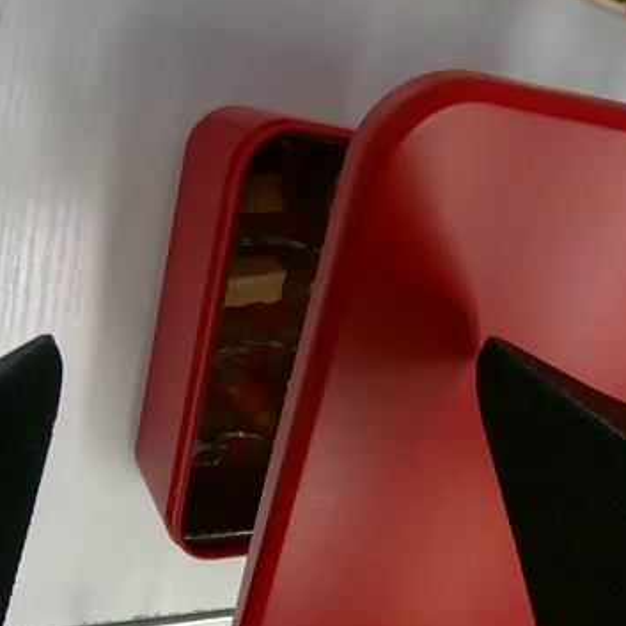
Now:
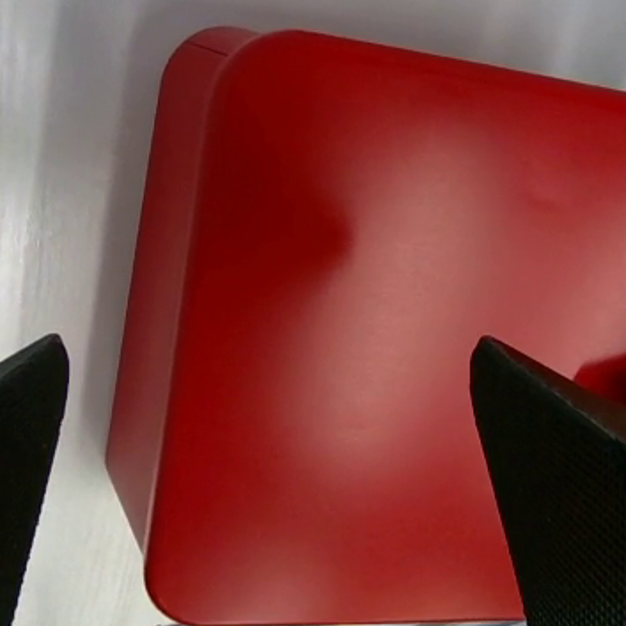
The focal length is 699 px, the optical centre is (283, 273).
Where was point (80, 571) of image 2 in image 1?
[111, 553]
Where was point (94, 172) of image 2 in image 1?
[134, 216]
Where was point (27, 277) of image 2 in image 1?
[80, 296]
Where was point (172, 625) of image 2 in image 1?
[189, 615]
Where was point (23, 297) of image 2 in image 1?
[76, 312]
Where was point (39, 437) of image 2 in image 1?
on the gripper
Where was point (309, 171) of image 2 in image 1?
moved
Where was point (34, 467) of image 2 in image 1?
on the gripper
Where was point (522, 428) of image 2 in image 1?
on the gripper
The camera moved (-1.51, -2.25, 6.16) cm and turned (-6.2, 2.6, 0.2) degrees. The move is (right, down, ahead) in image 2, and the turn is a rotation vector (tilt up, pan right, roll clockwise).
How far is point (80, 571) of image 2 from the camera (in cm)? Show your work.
Same point in image 1: (111, 553)
Lens distortion: small
With the camera's turn undone = (111, 553) rotated by (6.2, -2.6, -0.2) degrees = (85, 472)
Shift in y = 472 - 571 = -99 px
Pixels from centre = 472 - 273 = 199 px
Depth = (focal length * move down - pixels from centre * move ahead) / shift = (699 * (-2.25) - 199 * 6.16) / (-99) = (-1572.75 - 1225.84) / (-99) = -2798.59 / (-99) = 28.3 cm
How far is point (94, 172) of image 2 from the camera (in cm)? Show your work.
Same point in image 1: (134, 216)
Lens distortion: small
With the camera's turn undone = (134, 216) rotated by (6.2, -2.6, -0.2) degrees = (98, 138)
Shift in y = 138 - 172 = -34 px
Pixels from centre = 138 - 273 = -135 px
Depth = (focal length * move down - pixels from centre * move ahead) / shift = (699 * (-2.25) - (-135) * 6.16) / (-34) = (-1572.75 - (-831.6)) / (-34) = -741.15 / (-34) = 21.8 cm
